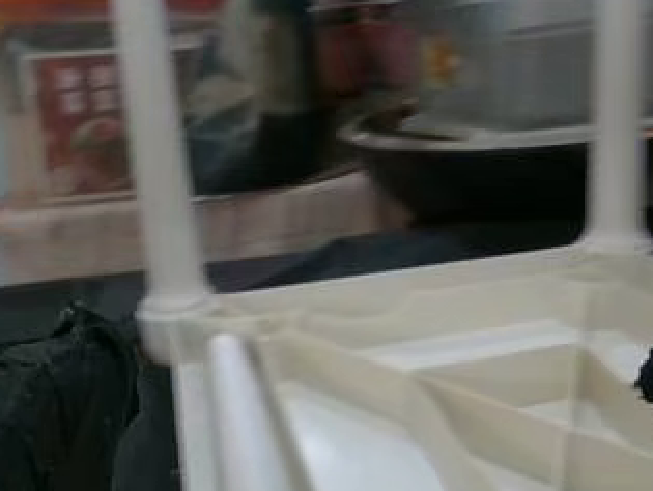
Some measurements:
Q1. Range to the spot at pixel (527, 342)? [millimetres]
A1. about 527 millimetres

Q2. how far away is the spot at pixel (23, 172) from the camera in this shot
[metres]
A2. about 1.101 metres

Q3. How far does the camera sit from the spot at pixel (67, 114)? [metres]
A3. about 1.077 metres

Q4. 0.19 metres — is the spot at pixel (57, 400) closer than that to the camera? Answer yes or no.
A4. yes

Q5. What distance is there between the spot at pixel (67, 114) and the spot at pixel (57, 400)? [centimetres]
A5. about 105.5 centimetres

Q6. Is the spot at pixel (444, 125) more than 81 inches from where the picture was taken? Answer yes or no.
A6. no

